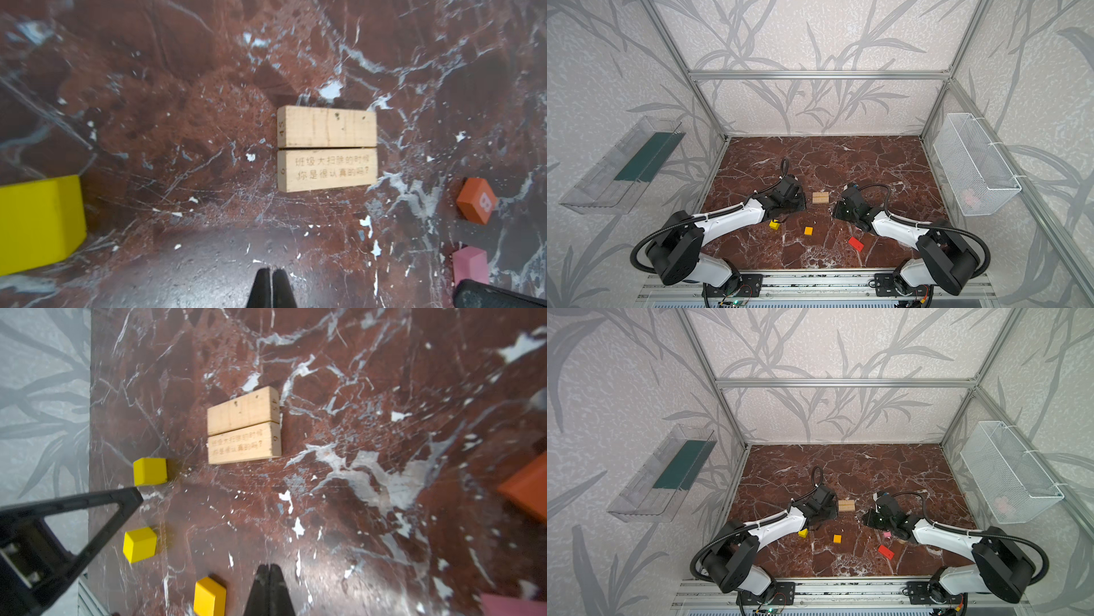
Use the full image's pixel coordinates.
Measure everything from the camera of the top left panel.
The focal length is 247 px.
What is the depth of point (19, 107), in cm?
11.7
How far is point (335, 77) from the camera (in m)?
0.190
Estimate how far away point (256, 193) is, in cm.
16.2
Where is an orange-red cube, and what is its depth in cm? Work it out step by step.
Pixel: (476, 200)
Endpoints: (460, 192), (494, 208)
Span in the image = √((494 − 460)² + (208 − 192)²) = 38 px
Physical span ≈ 3.6 cm
Depth = focal length × physical span / span in the image = 247 × 3.6 / 38 = 23.4 cm
